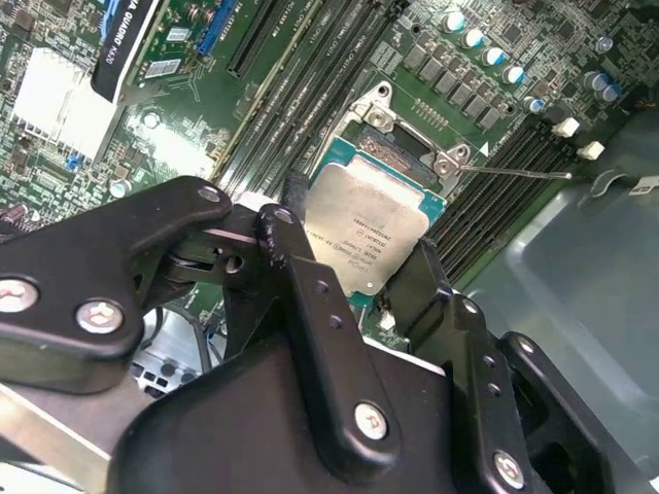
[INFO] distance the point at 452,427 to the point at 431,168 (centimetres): 17.6
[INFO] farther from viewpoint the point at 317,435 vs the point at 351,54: point at 351,54
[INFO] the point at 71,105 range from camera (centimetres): 20.8
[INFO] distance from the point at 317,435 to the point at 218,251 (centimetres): 5.7
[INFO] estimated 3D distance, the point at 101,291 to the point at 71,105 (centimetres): 19.2
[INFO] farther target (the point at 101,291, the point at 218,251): point at 218,251
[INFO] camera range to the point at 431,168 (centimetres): 23.1
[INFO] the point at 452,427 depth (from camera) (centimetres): 7.7
